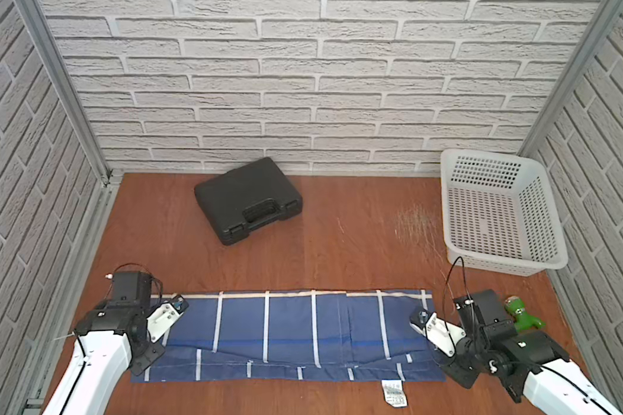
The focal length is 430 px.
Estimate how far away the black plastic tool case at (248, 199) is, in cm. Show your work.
True size ≈ 24.8 cm
Endpoints: (205, 218), (290, 180)
Size in pixels = sqrt((290 - 205)^2 + (218 - 180)^2) = 93 px
Depth = focal length * true size / size in pixels = 430 * 24.8 / 93 = 114.7 cm
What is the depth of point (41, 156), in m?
0.958
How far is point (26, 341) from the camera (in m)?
0.919
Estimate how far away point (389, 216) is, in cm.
113.9
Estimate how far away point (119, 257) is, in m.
1.057
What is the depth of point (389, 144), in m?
1.196
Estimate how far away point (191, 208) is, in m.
1.136
